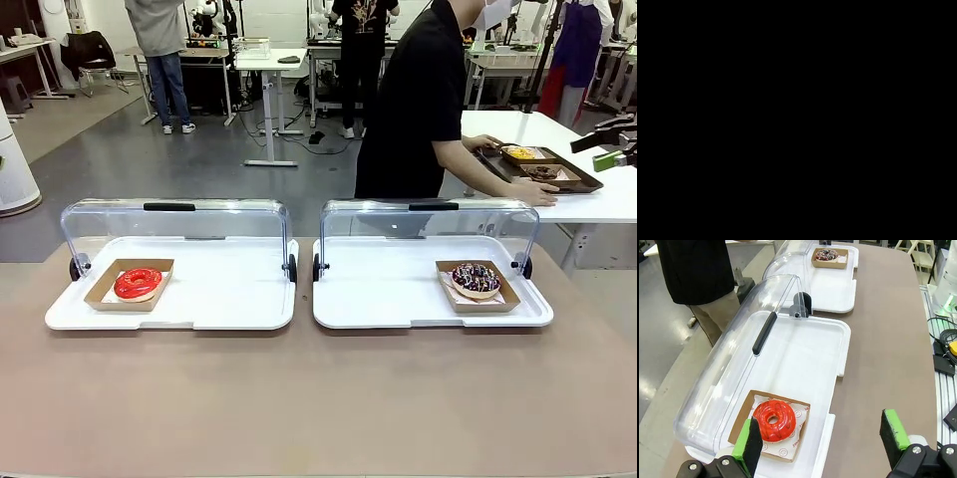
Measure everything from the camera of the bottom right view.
- What distance is the red donut seen at [774, 420] from the camera at?
- Roughly 0.46 meters.
- distance from the red donut seen at [774, 420] to the point at [643, 300]?
- Approximately 2.98 meters.
- In the actual world, the point at [840, 297] is how far from the point at [679, 381]?
- I'd say 1.49 meters.
- Tell me how far into the scene the point at [645, 301] sits, measured from the camera.
- Estimated at 2.40 meters.
- How much farther from the camera is the point at [679, 381] than the point at [840, 297]?
- Roughly 0.94 meters farther from the camera.
- distance the point at [670, 305] and the point at [645, 301]
- That's roughly 0.55 meters.
